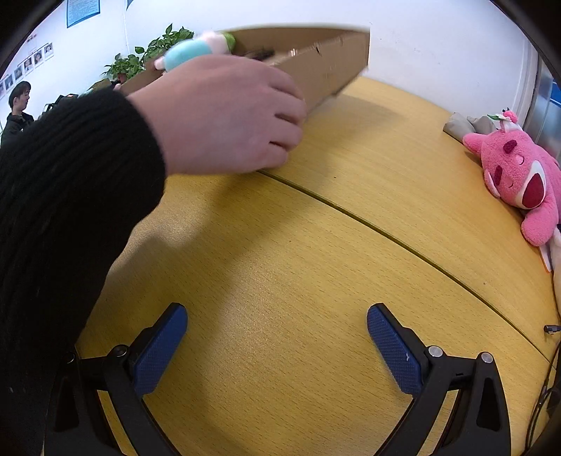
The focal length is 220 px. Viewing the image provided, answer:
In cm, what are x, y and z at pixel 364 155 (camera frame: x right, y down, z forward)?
(9.6, -9.5, 21.1)

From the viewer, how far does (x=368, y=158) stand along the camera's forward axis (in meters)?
0.208

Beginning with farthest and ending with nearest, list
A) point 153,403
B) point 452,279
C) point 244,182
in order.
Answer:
point 244,182 → point 452,279 → point 153,403

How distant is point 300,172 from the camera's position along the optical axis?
18.8 centimetres

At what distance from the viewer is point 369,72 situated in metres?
0.588

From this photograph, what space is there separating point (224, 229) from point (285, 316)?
74 millimetres

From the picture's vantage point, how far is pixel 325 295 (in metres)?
0.121

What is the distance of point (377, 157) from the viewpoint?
211mm

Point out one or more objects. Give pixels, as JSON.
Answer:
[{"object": "grey cloth", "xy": [467, 126]}, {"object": "pink plush bear", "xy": [518, 172]}, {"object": "person", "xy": [18, 109]}]

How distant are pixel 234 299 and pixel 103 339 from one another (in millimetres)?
98

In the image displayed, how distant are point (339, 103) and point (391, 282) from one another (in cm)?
34.5

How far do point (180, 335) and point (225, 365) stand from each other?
0.093ft

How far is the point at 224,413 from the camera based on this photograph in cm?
8.1

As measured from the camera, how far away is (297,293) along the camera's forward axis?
4.79 inches

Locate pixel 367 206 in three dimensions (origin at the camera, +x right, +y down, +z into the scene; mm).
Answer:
(74, -29, 163)

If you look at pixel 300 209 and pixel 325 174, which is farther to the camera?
pixel 325 174

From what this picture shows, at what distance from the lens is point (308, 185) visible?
0.178 metres

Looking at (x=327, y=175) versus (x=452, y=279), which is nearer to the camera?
(x=452, y=279)
